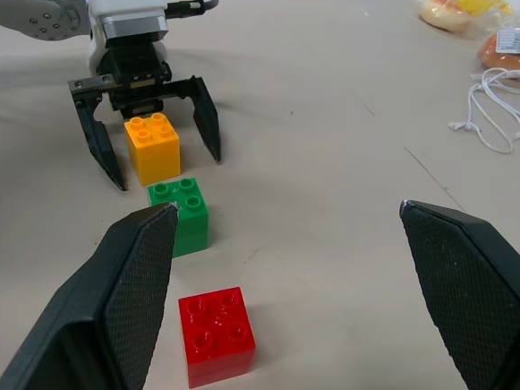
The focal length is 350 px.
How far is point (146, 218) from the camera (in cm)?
8.1
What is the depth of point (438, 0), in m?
0.59
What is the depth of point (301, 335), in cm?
19.9
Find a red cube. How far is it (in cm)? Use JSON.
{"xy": [215, 335], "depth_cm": 16.2}
